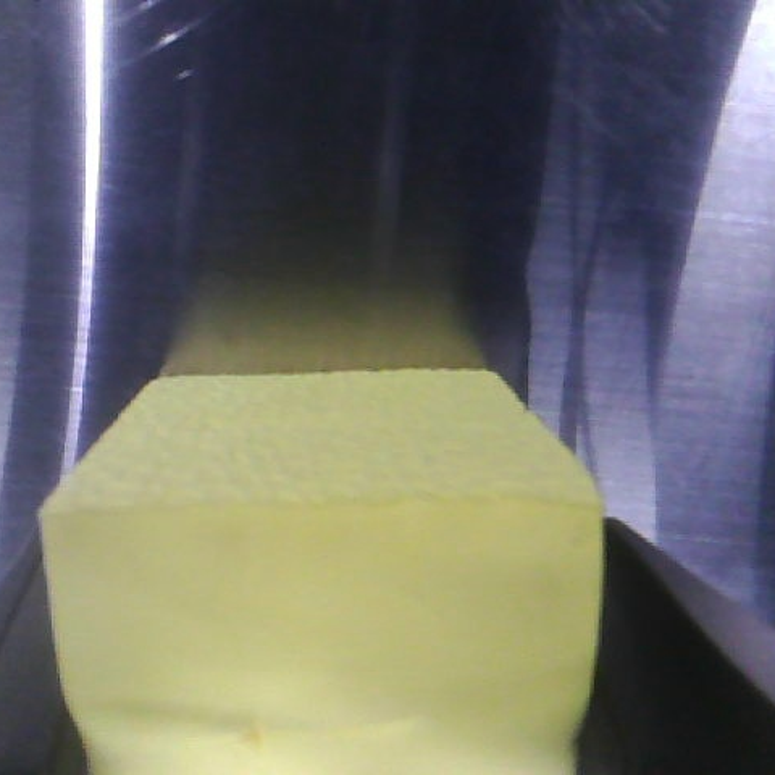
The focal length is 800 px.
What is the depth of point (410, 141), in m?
0.13
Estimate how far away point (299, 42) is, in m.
0.13
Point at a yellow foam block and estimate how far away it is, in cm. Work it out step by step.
Pixel: (318, 573)
Edges: (47, 572), (599, 572)
Size in the image = 599 - 47 = 552 px
Physical size ≈ 5.1 cm
Depth = focal length * physical size / size in the image = 800 * 5.1 / 552 = 7.4 cm
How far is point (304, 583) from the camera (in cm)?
7.2
